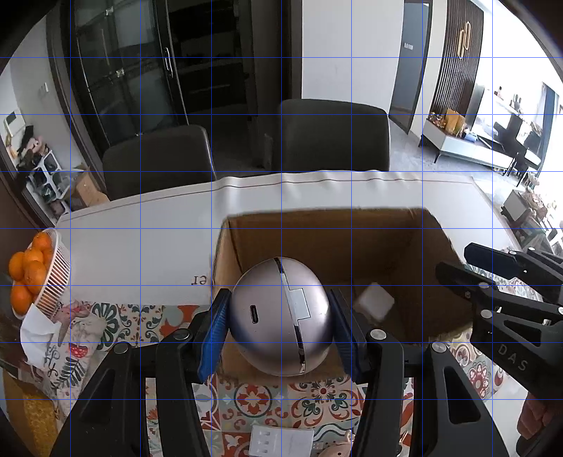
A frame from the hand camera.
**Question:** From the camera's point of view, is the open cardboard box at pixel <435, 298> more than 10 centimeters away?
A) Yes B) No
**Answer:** A

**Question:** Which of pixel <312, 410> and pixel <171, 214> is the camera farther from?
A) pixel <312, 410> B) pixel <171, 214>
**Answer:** B

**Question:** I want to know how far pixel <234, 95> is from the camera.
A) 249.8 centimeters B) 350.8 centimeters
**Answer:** A

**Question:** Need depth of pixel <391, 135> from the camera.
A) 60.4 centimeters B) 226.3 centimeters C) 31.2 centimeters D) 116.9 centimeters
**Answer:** B

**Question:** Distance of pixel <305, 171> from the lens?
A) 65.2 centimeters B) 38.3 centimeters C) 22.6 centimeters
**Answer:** A

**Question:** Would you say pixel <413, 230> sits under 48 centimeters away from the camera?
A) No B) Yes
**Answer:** B

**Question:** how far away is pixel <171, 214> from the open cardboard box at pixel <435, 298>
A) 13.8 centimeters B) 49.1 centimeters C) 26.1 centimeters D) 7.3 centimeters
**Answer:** B

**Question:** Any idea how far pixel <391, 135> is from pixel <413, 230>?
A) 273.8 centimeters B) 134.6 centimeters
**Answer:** A

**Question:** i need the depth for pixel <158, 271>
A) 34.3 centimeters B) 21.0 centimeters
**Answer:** A

